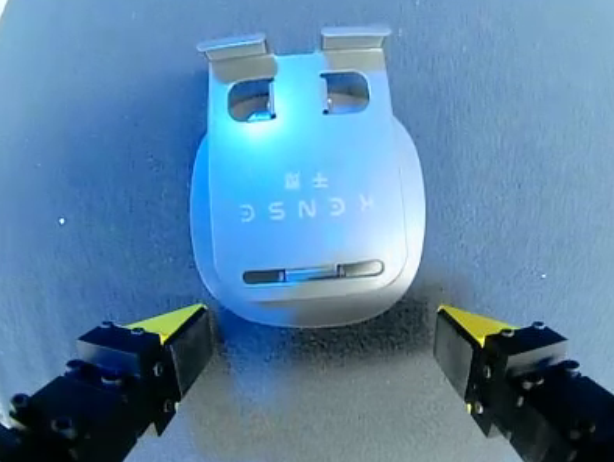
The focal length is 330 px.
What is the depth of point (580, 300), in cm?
11.3
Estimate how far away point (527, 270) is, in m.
0.113
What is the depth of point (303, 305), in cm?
10.8
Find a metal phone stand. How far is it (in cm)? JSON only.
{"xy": [307, 202], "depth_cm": 9.5}
